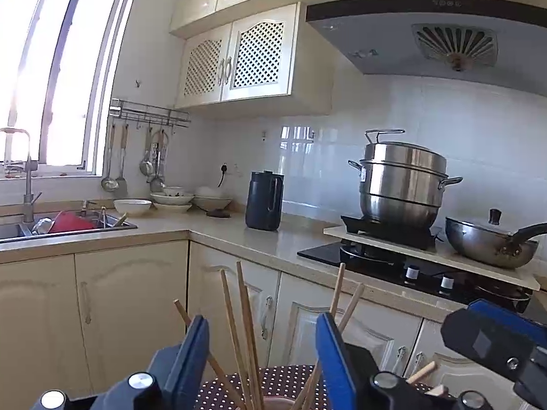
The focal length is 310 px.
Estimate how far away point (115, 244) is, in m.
0.843
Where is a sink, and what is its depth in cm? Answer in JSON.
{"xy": [10, 231], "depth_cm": 84.0}
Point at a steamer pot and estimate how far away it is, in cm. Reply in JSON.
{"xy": [404, 182], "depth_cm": 78.6}
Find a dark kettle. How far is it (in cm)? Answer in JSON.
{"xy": [264, 201], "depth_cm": 116.7}
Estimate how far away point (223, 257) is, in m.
0.973
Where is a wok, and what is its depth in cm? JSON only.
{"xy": [493, 241], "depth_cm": 59.5}
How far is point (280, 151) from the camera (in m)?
1.482
